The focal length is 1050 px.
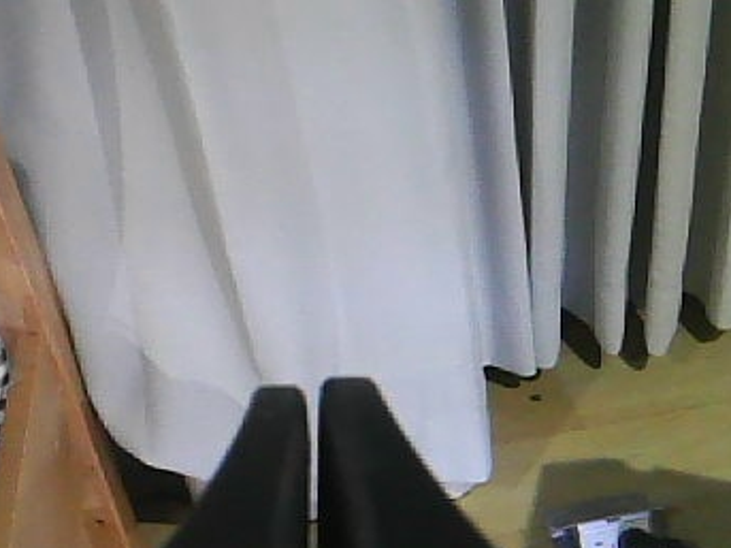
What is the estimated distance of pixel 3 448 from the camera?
0.828 metres

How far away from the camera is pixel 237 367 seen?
1041 millimetres

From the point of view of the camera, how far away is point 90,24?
907mm

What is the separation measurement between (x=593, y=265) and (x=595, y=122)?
0.206 m

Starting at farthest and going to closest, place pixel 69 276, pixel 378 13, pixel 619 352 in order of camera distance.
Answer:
pixel 619 352, pixel 69 276, pixel 378 13

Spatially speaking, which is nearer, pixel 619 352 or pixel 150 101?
pixel 150 101

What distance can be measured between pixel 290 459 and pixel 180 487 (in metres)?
1.213

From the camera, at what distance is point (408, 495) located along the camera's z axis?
93 millimetres

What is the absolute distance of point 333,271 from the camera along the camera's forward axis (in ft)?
3.400

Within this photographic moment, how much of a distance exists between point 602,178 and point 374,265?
331mm

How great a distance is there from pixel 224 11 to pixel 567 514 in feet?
2.304

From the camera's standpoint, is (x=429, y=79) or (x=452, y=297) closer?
(x=429, y=79)

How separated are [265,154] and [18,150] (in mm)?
222

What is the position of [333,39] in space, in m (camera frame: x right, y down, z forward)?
(-0.028, -0.208, 0.922)

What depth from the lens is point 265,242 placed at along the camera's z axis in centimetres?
97.5

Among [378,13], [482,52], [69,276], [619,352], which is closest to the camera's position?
[378,13]

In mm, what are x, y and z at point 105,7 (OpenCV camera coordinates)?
(-225, -231, 892)

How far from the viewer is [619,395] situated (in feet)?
4.486

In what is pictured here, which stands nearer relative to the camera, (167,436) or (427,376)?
(167,436)

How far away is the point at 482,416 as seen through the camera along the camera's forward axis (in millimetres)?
1176

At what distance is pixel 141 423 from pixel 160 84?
1.124 feet

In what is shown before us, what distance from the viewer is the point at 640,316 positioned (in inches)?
55.07

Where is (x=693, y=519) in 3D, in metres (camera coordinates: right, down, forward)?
(0.360, 0.268, 1.222)
